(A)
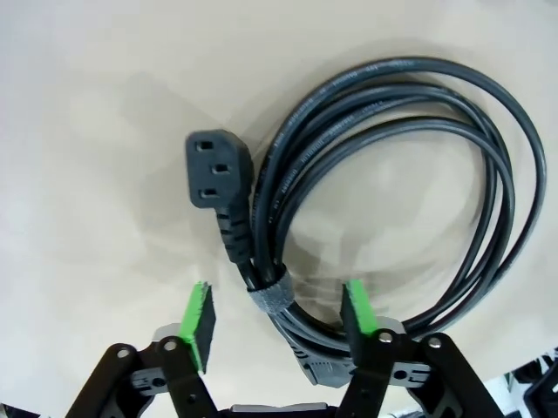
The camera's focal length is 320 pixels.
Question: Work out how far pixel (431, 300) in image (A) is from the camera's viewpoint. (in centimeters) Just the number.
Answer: 19.0

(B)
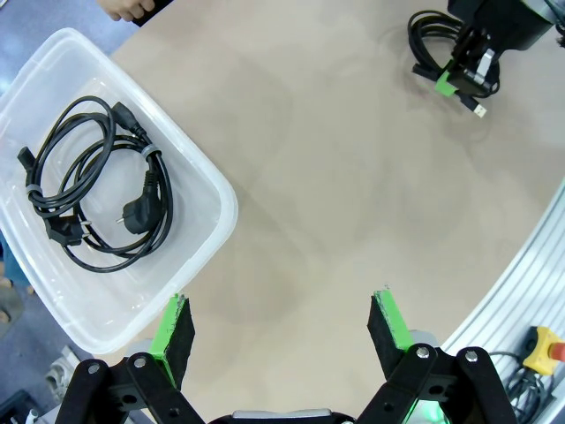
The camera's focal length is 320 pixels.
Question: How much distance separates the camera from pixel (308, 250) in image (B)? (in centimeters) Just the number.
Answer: 35.2

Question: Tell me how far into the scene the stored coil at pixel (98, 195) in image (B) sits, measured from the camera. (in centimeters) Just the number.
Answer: 36.0

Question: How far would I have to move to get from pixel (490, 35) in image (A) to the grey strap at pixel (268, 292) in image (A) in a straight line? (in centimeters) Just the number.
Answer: 15.7

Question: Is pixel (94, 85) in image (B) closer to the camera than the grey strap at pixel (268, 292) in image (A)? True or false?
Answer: False.

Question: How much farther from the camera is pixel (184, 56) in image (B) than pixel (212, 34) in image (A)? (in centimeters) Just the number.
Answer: 27.4

